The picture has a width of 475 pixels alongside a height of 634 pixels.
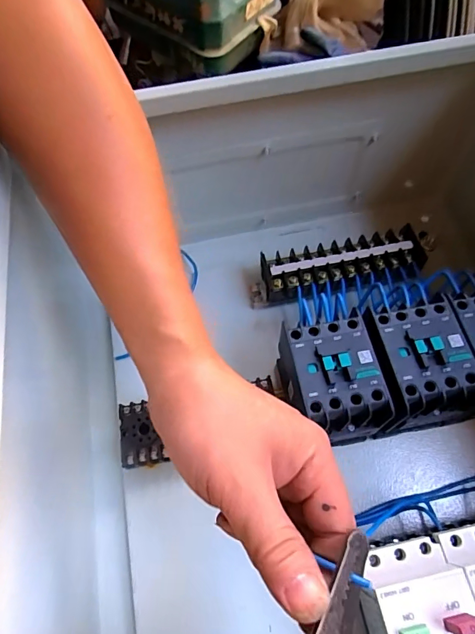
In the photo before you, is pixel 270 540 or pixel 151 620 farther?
pixel 151 620

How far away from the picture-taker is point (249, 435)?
194 millimetres

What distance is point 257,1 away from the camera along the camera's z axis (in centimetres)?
63.1

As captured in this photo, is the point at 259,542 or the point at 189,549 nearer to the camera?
the point at 259,542

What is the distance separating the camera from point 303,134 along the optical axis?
1.150 ft

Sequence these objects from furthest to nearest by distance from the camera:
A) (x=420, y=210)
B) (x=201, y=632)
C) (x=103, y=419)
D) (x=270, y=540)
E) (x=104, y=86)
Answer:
(x=420, y=210)
(x=103, y=419)
(x=201, y=632)
(x=104, y=86)
(x=270, y=540)

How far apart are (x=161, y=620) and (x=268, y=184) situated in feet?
1.22

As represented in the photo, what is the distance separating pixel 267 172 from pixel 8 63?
0.23m

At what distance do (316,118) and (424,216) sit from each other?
0.22 metres

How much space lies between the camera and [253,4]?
63.2 centimetres

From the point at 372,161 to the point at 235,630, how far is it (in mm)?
405

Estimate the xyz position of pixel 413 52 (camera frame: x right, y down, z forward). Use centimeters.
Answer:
(11.8, -17.8, 28.1)

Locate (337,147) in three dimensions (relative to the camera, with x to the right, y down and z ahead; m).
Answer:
(0.090, -0.152, 0.372)

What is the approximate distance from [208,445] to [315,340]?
128mm

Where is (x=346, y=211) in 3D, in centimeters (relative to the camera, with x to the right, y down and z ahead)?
(12.0, -11.5, 45.7)

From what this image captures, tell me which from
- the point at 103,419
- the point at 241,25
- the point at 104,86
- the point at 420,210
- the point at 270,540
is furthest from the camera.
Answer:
the point at 241,25

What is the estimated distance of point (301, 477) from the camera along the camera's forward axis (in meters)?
0.20

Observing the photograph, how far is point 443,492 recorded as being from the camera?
0.33 meters

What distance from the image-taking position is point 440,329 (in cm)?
28.8

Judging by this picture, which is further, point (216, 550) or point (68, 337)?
point (68, 337)

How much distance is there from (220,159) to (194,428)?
0.25 m

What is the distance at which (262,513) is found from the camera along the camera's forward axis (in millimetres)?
180

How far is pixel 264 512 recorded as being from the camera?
180mm
